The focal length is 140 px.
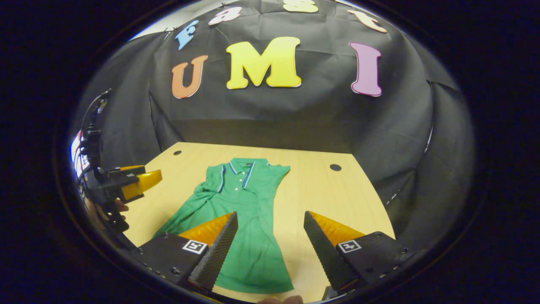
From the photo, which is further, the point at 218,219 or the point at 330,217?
the point at 330,217

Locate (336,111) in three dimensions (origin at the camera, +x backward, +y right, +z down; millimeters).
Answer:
(-516, 287, -219)

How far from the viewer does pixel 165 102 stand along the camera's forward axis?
2.081 feet

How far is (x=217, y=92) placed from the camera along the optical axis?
0.568 meters

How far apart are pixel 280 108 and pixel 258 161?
0.281 meters

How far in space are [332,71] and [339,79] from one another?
47 mm

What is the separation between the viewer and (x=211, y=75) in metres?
0.526

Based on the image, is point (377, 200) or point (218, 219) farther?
point (377, 200)

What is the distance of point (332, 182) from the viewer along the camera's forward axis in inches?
18.41

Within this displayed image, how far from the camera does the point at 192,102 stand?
61.3 centimetres

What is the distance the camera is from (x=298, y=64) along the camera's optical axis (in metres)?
0.434

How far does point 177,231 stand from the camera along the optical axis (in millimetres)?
249

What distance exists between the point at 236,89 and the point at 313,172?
0.542 metres

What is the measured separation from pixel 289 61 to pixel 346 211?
0.675m

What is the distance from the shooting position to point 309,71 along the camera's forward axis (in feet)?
1.447

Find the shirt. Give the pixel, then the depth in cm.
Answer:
(249, 202), 38.5 cm

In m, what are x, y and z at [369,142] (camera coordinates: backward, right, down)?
(-0.552, 0.506, -0.073)

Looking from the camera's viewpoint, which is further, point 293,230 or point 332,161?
point 332,161
